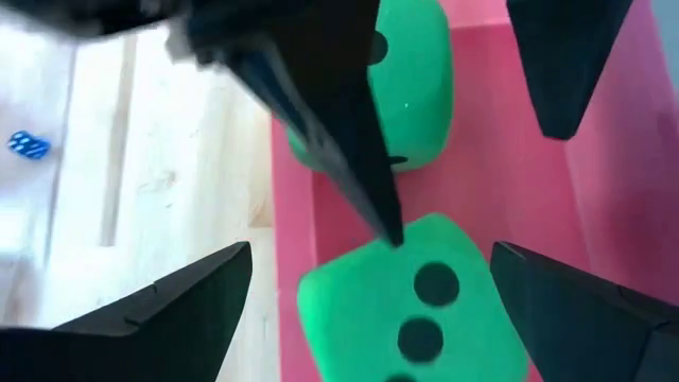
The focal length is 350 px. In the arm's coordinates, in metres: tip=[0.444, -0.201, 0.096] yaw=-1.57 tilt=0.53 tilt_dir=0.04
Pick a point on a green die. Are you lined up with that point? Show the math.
Green die: at (404, 317)
Where the gripper would land: (362, 255)
Error right in the image: about 0.013 m
Error up in the image: about -0.023 m
Image right, in the arm's axes = (cos(yaw), sin(yaw)) = (cos(-1.57), sin(-1.57)) = (0.001, -1.000)
Image up, in the arm's axes = (-sin(yaw), cos(yaw)) = (1.000, 0.001)
Move = error right * image right + error up * image up = 0.013 * (0.001, -1.000) + (-0.023) * (1.000, 0.001) = (-0.023, -0.013) m
New position = tip + move = (0.444, -0.201) + (-0.023, -0.013) = (0.421, -0.214) m
Length of the move = sqrt((-0.023)^2 + (-0.013)^2) = 0.026 m
Lined up (within 0.02 m)? 0.026 >= 0.02, so no
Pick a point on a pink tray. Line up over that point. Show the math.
Pink tray: at (576, 197)
Where the gripper would land: (362, 255)
Error right in the image: about 0.133 m
Error up in the image: about 0.035 m
Image right, in the arm's axes = (cos(yaw), sin(yaw)) = (cos(-1.57), sin(-1.57)) = (0.001, -1.000)
Image up, in the arm's axes = (-sin(yaw), cos(yaw)) = (1.000, 0.001)
Move = error right * image right + error up * image up = 0.133 * (0.001, -1.000) + 0.035 * (1.000, 0.001) = (0.035, -0.133) m
New position = tip + move = (0.444, -0.201) + (0.035, -0.133) = (0.479, -0.334) m
Length of the move = sqrt(0.035^2 + (-0.133)^2) = 0.138 m
Lined up to begin with (within 0.02 m)? 0.138 >= 0.02, so no
